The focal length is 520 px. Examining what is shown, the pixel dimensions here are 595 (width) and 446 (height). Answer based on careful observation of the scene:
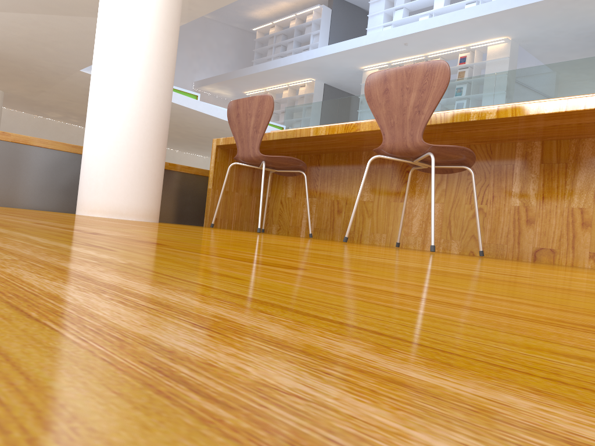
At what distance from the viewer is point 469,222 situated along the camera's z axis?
2567mm

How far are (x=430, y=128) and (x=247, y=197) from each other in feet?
5.47

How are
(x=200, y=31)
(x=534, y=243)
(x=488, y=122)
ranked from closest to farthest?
(x=488, y=122) → (x=534, y=243) → (x=200, y=31)

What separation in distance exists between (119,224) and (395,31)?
33.9 feet

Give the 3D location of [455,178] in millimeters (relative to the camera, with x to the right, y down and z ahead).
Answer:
(810, -228, 2646)

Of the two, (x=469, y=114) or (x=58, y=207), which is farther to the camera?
(x=58, y=207)

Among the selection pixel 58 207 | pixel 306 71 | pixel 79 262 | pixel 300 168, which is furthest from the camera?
pixel 306 71

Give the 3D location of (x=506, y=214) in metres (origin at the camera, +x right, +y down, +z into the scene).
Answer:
(0.99, -0.04, 2.43)

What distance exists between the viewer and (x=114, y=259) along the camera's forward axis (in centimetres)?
24

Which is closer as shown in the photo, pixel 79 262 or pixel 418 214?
pixel 79 262

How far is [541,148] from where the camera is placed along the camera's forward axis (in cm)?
234

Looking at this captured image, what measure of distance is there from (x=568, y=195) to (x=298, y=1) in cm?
1381

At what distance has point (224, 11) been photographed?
15.5 metres

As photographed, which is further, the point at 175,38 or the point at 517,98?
the point at 517,98

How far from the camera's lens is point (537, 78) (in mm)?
8338

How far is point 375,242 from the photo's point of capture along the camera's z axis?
118 inches

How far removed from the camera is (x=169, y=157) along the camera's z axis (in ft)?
51.0

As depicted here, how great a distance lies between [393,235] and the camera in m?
2.90

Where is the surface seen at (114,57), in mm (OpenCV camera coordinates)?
(-930, -842, 2615)

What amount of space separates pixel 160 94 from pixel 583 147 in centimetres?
205

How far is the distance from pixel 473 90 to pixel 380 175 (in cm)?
701

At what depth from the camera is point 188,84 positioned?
15.8m

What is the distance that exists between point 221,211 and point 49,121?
1154 cm
